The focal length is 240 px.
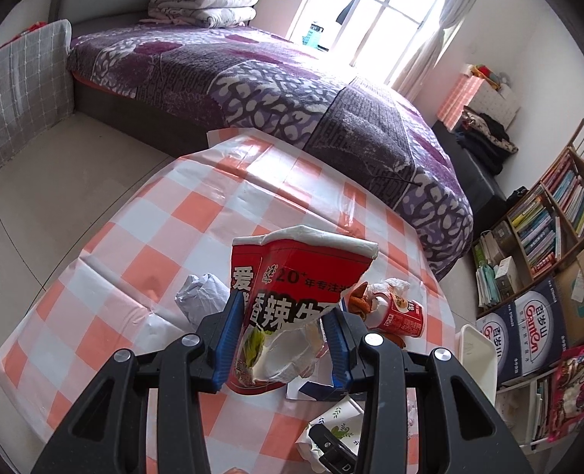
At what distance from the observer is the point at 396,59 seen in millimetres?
1714

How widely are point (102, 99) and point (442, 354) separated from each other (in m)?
1.087

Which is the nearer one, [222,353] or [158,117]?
[222,353]

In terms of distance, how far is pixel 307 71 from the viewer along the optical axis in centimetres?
70.4

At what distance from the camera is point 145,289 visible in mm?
224

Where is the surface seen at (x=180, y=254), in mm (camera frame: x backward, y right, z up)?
(-266, -136, -21)

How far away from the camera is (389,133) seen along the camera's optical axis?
0.573 m

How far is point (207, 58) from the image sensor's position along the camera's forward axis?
495 millimetres

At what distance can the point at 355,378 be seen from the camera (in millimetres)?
62

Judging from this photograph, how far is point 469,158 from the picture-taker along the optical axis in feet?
3.959

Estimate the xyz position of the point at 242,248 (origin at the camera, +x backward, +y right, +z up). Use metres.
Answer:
(-0.121, -0.026, -0.006)

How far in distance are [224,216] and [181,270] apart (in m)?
0.101

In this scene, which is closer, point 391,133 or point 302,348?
point 302,348

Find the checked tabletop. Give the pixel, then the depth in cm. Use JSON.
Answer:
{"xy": [134, 252], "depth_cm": 24.0}

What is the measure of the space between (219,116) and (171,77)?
20.3 cm

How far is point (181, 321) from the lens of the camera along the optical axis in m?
0.224

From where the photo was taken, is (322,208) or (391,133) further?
(391,133)

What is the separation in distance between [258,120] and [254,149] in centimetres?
12.9
